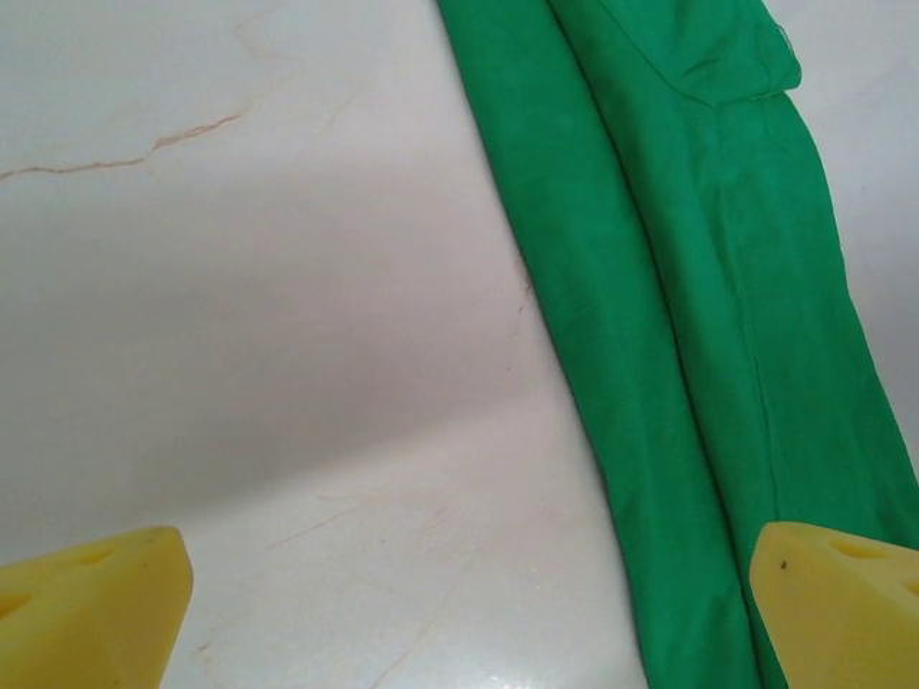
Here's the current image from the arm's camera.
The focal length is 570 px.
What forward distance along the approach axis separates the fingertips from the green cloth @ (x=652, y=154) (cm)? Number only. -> 15.7
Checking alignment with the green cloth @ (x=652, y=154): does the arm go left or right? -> right
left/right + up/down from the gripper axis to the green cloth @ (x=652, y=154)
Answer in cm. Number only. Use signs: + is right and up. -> [7.1, 4.4]
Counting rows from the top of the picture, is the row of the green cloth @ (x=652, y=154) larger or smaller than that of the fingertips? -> smaller
